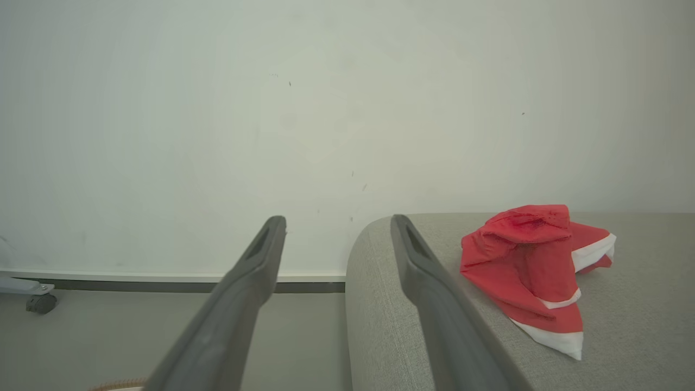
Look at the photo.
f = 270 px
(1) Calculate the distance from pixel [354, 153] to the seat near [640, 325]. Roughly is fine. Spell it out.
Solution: fifty-six centimetres
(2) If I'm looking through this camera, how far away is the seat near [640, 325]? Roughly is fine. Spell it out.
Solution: twenty-seven centimetres
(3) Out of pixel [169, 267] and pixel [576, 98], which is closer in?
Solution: pixel [576, 98]
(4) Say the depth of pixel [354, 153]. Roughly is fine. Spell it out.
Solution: sixty-six centimetres
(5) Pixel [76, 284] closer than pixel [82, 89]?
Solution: nope
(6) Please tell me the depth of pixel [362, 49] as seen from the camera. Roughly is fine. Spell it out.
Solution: fifty-six centimetres
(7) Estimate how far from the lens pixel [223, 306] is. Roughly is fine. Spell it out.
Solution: seven centimetres
